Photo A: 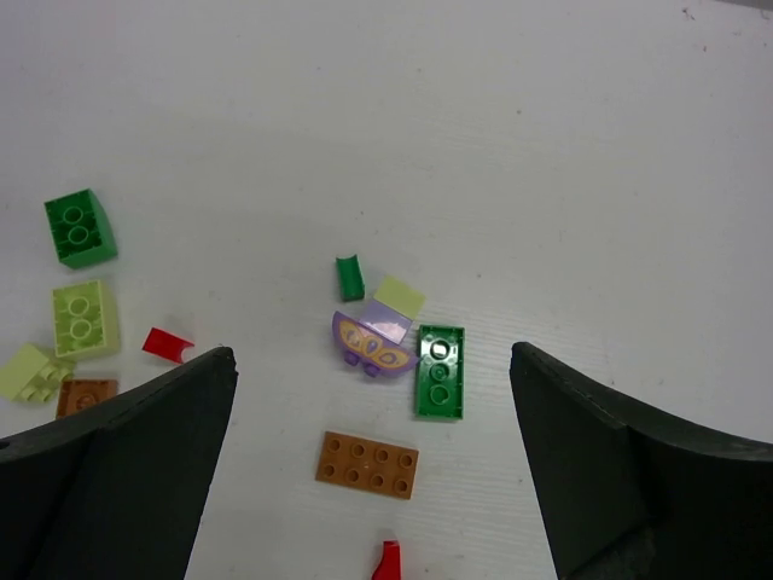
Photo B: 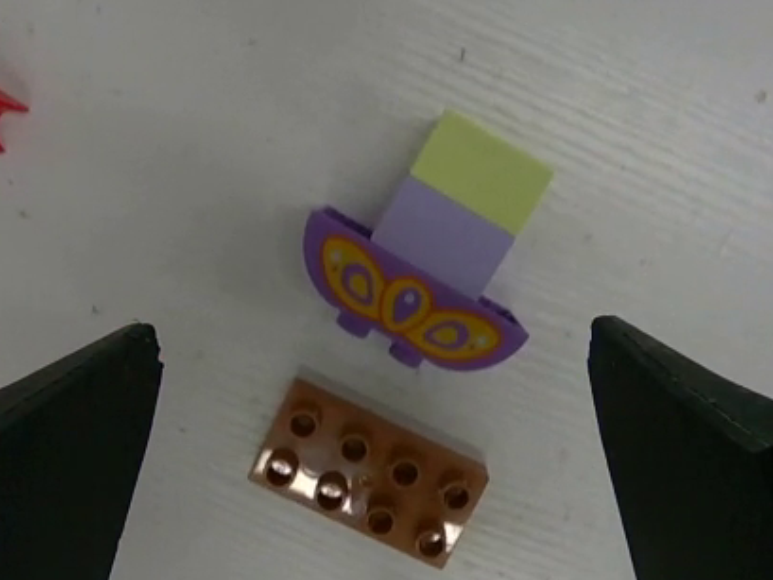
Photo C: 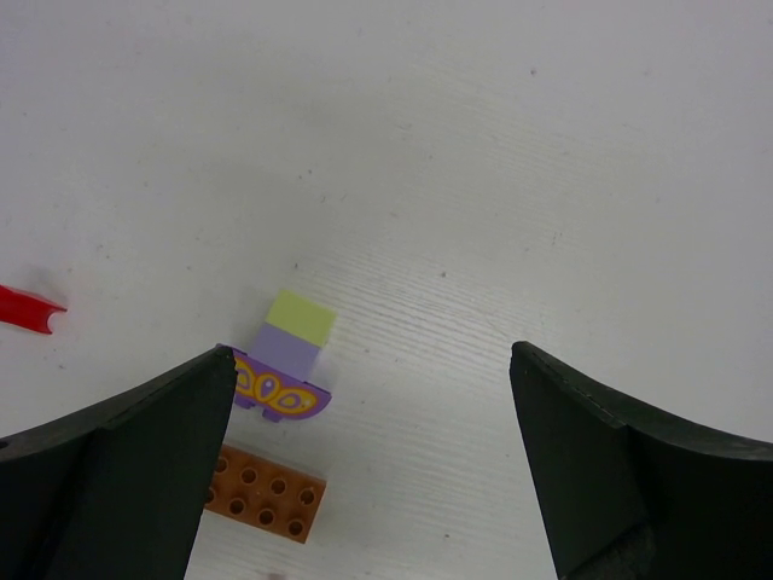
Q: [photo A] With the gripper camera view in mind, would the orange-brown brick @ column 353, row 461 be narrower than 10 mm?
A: no
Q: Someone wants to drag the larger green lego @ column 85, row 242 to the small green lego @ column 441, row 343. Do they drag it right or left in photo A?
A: right
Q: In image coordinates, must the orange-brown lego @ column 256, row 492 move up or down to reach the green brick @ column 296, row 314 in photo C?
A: up
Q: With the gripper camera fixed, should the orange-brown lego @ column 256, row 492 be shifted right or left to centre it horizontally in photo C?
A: right
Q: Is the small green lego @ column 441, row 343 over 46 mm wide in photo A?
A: no
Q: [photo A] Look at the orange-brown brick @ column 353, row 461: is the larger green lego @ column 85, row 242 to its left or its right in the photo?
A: left
